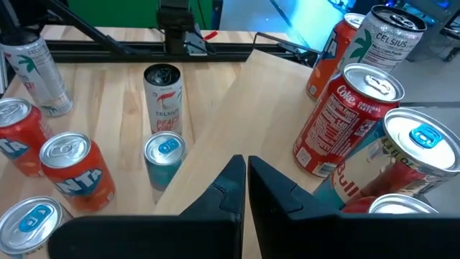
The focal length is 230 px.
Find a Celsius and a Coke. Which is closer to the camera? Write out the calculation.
Celsius: at (162, 97), depth ≈ 34.7 cm
Coke: at (345, 119), depth ≈ 20.4 cm
Depths: 20.4 < 34.7
Answer: Coke
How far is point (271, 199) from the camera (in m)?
0.069
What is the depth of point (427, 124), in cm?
15.6
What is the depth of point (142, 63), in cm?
61.4
